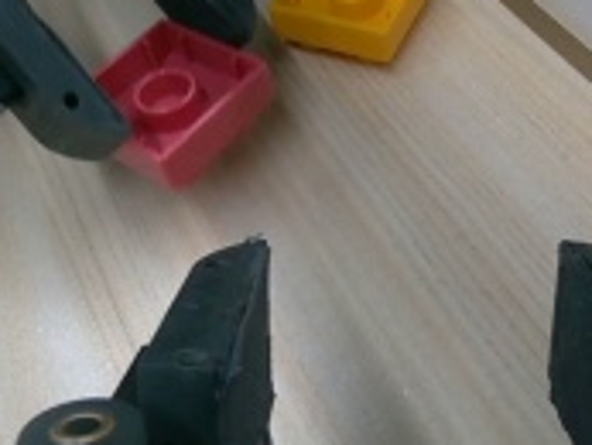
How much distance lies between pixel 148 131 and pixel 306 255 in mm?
42

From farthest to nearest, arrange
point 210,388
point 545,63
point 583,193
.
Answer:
1. point 545,63
2. point 583,193
3. point 210,388

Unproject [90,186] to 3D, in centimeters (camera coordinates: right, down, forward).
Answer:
(-4.8, -0.8, 17.9)

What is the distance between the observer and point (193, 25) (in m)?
0.165

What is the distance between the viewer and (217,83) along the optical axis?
0.165 m

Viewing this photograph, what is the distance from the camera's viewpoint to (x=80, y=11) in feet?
0.713

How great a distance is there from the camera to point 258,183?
17.0cm

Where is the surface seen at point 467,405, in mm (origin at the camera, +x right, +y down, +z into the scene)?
(31, 33, 132)

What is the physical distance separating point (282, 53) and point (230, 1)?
0.117 feet

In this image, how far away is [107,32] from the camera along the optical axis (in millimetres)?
210

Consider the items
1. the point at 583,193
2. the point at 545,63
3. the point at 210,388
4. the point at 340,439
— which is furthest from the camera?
the point at 545,63

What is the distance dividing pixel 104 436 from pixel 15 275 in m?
0.112

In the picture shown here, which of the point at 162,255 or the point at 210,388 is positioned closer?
the point at 210,388

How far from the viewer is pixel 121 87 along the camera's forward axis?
169mm

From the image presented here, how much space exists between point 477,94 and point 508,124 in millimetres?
12

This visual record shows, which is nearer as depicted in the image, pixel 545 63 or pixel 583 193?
pixel 583 193

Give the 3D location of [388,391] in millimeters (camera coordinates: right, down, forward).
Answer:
(17, 32, 136)

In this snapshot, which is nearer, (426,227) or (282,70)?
(426,227)

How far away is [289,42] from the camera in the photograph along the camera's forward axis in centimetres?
19.4

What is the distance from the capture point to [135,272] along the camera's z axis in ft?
0.533

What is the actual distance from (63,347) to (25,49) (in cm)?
5.9

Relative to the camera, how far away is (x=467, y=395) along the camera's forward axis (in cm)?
13.3
